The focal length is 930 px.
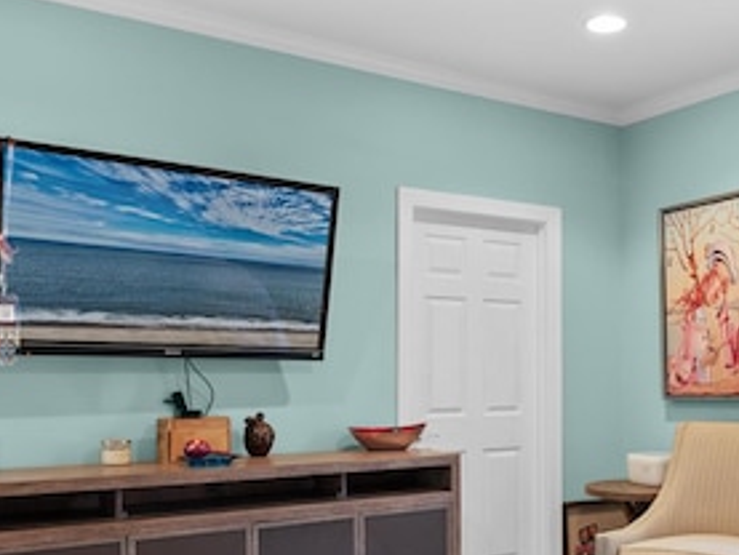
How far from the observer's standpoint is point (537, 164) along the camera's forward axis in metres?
4.87

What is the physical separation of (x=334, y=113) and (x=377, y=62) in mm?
324

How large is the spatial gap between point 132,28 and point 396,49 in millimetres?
1095

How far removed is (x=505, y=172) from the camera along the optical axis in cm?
477

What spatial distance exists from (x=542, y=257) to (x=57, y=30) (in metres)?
2.43

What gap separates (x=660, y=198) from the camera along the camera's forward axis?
15.8 ft

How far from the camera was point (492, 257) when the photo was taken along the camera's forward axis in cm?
481

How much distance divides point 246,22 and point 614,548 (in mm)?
2658

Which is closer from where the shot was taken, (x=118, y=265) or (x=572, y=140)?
(x=118, y=265)

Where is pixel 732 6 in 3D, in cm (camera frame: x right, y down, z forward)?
(145, -109, 362)

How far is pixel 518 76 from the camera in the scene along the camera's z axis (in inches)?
181

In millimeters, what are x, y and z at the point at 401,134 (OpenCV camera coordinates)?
(171, -666, 4500)

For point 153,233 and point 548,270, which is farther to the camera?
point 548,270

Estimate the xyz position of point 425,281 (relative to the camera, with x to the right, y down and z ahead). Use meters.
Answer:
(0.29, 0.02, 4.60)

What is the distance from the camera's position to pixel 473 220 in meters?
4.74

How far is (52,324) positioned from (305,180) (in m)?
1.21

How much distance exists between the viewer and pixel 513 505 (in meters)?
4.77

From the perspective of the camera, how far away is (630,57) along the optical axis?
4.27 meters

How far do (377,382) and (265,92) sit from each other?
1353 millimetres

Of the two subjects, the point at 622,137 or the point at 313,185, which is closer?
the point at 313,185

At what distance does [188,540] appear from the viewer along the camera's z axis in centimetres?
338
